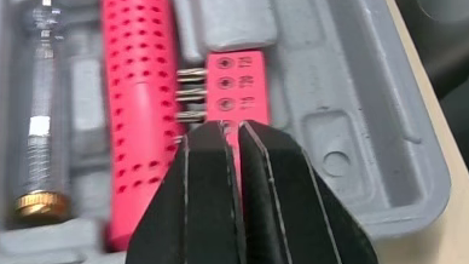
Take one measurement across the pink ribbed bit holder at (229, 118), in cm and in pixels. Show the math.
True size ≈ 1.8 cm
Edge pixels: (206, 120), (268, 116)
Size in pixels = √((268 - 206)² + (120 - 116)²) = 62 px
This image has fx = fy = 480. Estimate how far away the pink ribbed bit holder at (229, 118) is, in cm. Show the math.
Depth = focal length · true size / size in pixels = 480 · 1.8 / 62 = 13.9 cm
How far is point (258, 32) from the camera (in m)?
0.148
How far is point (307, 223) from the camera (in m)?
0.065
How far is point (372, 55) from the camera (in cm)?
14.9
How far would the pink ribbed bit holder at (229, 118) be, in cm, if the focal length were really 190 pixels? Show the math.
Depth = focal length · true size / size in pixels = 190 · 1.8 / 62 = 5.5 cm
